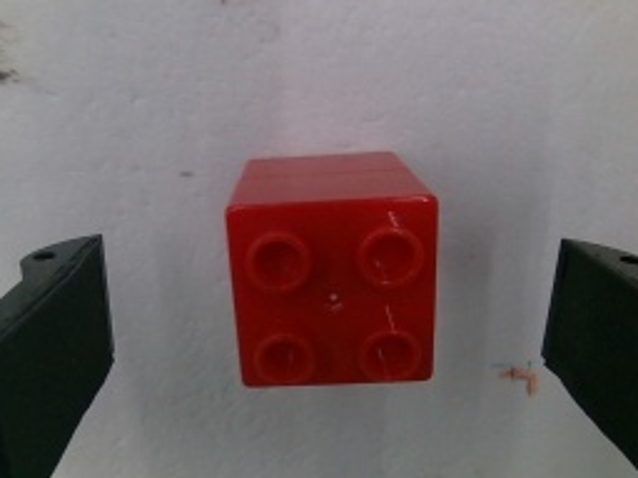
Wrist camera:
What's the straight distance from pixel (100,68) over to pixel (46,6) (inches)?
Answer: Straight line: 0.6 in.
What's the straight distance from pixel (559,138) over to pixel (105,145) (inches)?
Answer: Straight line: 3.8 in.
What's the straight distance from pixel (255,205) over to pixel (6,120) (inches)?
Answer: Straight line: 2.7 in.
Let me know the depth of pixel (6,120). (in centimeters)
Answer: Somewhere near 10.8 cm.
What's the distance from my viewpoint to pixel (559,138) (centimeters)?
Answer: Looks like 11.7 cm.
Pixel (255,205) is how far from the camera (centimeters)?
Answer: Estimated at 7.6 cm.
